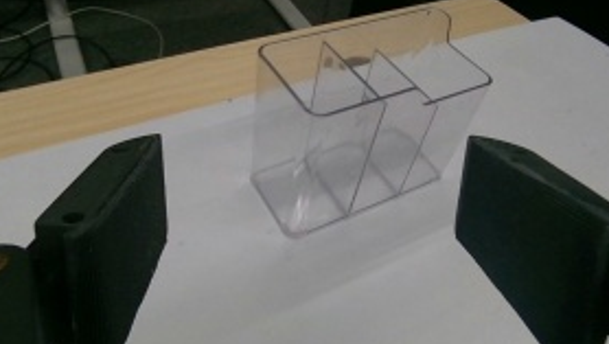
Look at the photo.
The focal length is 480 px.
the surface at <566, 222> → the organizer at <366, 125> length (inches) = 6.6
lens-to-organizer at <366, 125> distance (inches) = 9.6
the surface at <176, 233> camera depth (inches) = 11.2
